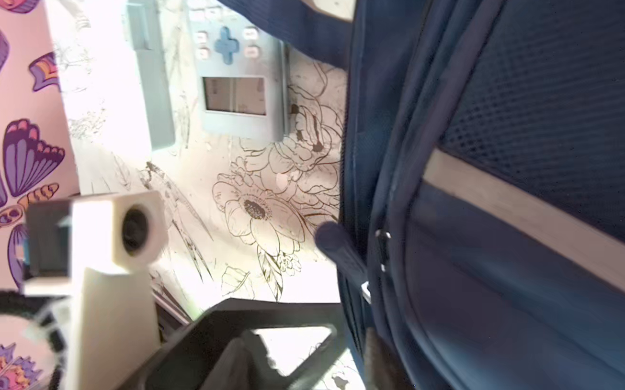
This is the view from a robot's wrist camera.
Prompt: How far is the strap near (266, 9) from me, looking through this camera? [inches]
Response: 7.1in

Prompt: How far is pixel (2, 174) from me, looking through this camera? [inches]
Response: 16.9in

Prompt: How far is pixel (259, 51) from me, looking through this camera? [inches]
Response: 7.7in

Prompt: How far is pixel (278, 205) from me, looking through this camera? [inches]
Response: 9.9in

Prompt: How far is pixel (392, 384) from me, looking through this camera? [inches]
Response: 3.1in

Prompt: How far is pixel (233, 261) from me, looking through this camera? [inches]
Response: 12.1in

